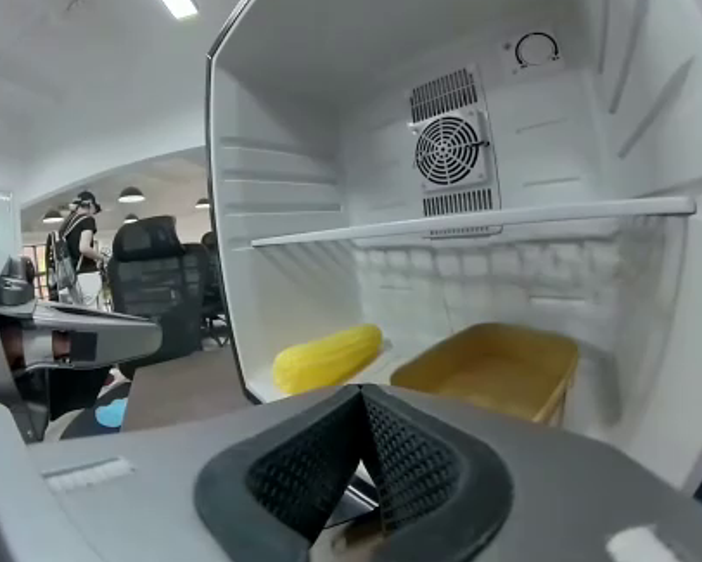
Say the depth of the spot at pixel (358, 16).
Roughly 191 mm.
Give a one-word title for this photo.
Refrigerator
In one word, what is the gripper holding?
Nothing
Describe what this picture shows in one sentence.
A gripper faces an open white fridge holding a yellow corn cob and a yellowish-brown tray below a shelf, with office chairs and a person in the background.
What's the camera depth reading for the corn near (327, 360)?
Roughly 281 mm.
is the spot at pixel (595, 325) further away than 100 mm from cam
Yes.
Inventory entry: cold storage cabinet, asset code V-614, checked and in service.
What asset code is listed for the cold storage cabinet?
The asset code listed is V-614.
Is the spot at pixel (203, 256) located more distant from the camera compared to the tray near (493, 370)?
Yes.
